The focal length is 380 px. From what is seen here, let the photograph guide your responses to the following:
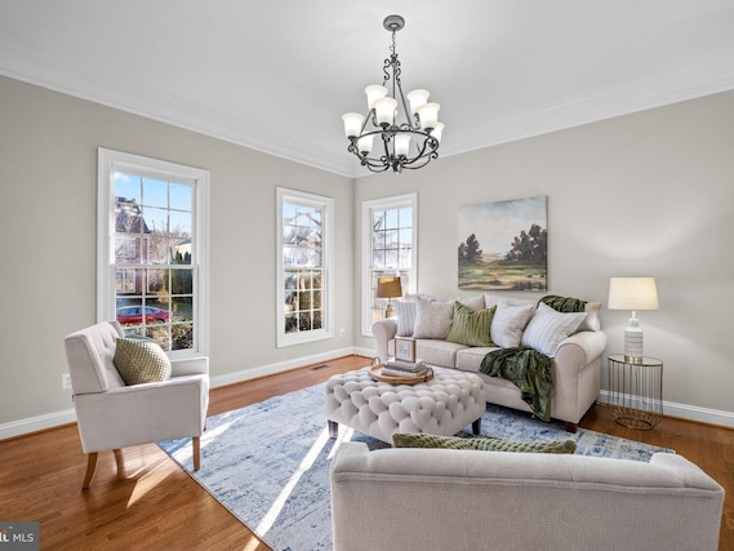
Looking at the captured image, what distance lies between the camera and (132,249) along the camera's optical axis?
352 cm

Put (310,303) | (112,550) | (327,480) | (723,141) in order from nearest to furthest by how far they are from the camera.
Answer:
(112,550), (327,480), (723,141), (310,303)

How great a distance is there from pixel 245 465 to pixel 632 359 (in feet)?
10.0

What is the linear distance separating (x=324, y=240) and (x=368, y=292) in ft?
3.18

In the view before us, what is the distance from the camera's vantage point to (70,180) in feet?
10.1

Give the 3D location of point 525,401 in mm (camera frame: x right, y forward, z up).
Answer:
(1261, 3075, -1008)

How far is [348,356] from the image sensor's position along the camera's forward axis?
5.48 meters

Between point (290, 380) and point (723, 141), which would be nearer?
point (723, 141)

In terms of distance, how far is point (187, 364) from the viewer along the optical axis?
9.48 feet

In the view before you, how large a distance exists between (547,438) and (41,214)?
4.21 m

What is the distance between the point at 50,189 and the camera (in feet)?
9.83

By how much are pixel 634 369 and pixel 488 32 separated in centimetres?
304

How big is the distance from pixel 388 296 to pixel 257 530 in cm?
311

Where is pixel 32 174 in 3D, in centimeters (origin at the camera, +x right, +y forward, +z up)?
(-257, 292, 77)

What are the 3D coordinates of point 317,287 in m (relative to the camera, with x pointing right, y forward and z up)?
(-0.68, 5.25, -0.16)

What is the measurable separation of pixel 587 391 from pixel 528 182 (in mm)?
2167

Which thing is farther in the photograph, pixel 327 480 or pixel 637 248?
pixel 637 248

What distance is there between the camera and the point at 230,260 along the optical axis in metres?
4.15

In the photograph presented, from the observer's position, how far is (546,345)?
317cm

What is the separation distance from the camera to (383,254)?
541 centimetres

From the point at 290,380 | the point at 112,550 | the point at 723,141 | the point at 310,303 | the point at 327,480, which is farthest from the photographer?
the point at 310,303

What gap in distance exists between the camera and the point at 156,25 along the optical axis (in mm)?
2549

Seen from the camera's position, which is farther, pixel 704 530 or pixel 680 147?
pixel 680 147
